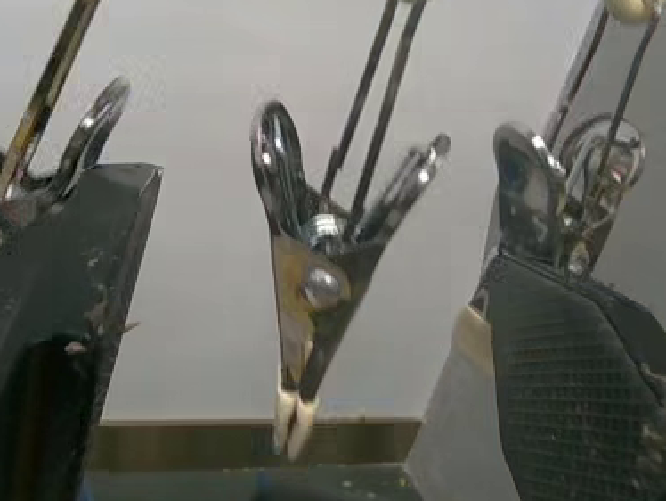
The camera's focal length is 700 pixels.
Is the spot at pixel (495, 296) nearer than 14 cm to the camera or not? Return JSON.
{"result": true}
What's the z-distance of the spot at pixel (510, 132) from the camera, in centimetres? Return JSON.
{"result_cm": 19.2}
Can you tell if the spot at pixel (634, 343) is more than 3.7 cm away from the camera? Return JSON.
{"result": true}
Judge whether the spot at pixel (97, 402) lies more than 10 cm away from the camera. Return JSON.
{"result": false}
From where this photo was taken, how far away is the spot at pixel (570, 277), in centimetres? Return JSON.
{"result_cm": 9.2}
